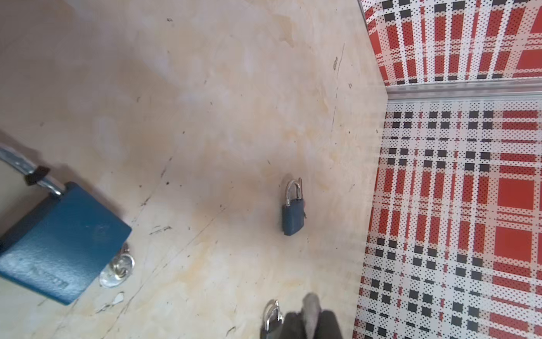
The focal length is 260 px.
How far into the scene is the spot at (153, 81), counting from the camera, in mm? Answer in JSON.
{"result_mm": 187}

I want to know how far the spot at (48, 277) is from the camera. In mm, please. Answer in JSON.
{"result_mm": 140}

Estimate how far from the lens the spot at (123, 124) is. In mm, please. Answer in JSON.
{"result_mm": 175}

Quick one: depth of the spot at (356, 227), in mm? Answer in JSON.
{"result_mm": 585}

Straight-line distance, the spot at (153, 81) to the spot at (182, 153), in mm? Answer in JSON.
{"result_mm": 49}

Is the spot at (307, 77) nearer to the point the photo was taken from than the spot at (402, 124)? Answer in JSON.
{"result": true}

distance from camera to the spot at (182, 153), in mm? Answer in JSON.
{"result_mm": 208}

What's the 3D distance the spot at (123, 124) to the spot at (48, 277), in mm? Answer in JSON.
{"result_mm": 83}

